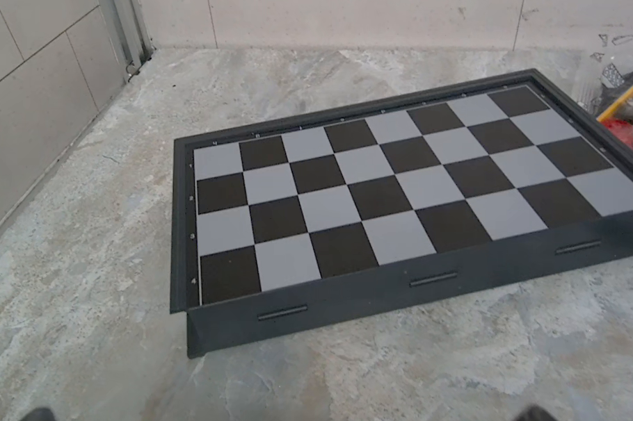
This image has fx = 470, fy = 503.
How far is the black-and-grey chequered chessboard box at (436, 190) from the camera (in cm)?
24.9
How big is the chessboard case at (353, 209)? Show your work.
Real span ≈ 24.8 cm
Opposite edges: (171, 251), (628, 148)
Span in pixels = √((628 − 171)² + (251 − 148)²) = 468 px
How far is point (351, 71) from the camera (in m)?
0.421
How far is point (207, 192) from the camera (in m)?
0.263
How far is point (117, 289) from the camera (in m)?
0.268
